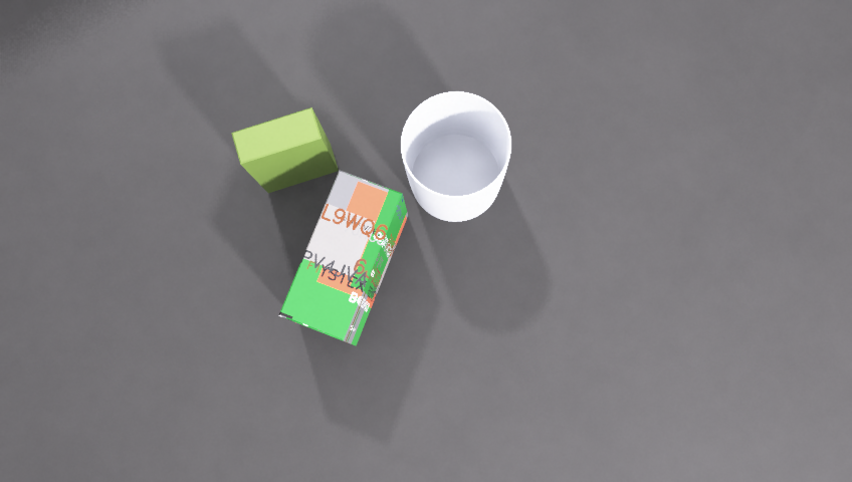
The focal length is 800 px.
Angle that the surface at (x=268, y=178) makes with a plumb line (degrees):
0
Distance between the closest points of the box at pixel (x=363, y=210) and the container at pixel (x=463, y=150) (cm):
0.8
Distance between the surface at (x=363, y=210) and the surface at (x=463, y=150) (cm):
9.4
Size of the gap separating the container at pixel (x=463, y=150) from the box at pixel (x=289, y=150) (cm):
4.3
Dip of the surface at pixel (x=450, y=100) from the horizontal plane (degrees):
90
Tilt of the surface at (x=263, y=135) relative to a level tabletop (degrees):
0
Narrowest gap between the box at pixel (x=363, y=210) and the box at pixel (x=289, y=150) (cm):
1.7
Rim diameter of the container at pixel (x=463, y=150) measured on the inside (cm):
5.7
